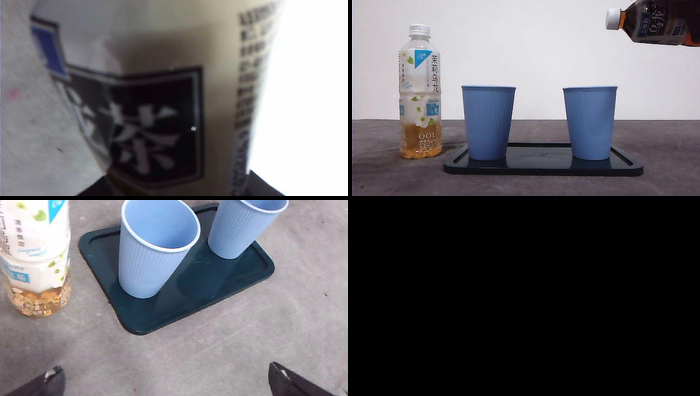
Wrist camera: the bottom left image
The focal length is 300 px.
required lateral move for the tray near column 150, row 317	left
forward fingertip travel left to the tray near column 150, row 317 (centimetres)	23.0
